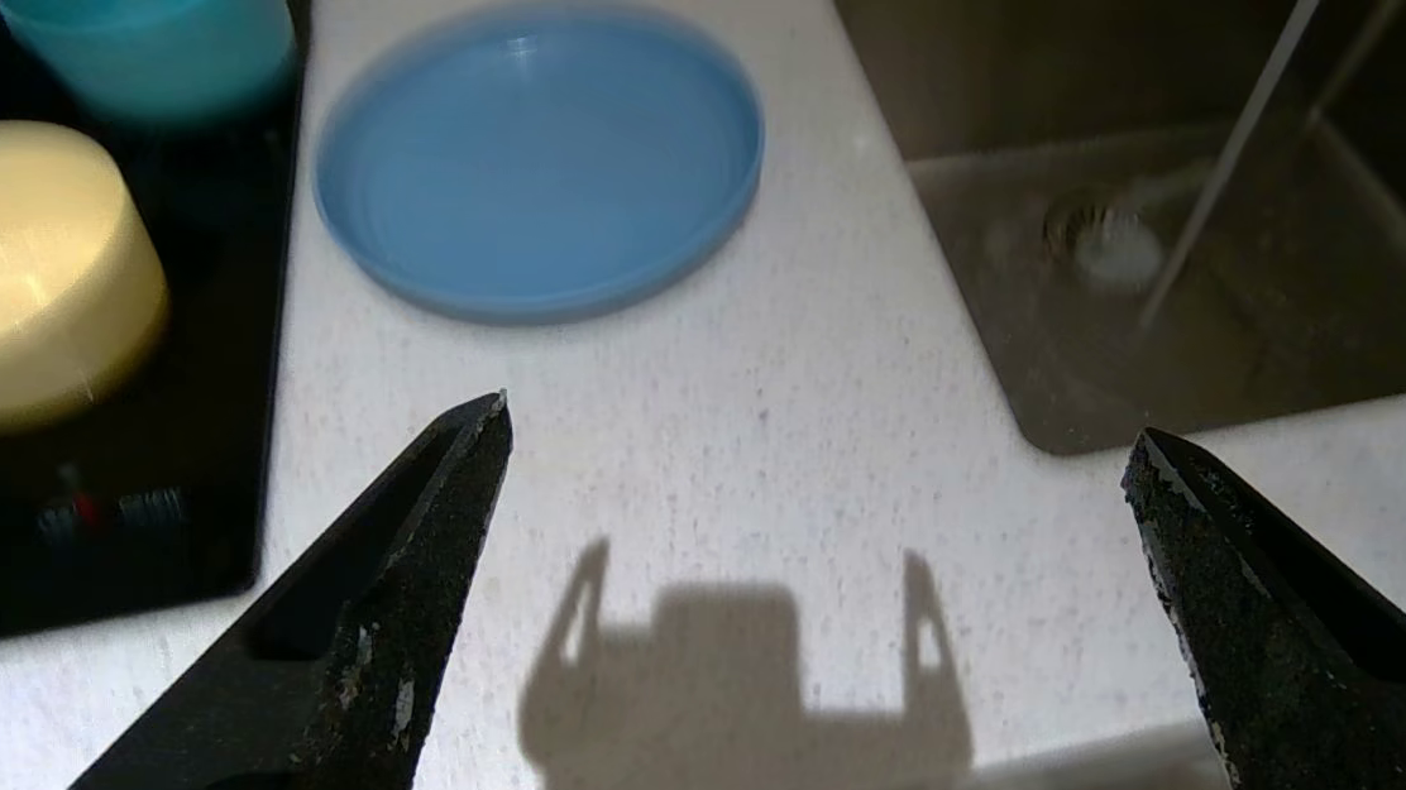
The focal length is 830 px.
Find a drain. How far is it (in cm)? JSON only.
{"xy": [1101, 242], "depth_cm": 68.8}
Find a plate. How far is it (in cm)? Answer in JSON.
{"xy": [540, 149], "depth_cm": 39.6}
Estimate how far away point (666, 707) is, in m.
0.27
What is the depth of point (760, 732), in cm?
26.7
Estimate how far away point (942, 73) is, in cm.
64.3
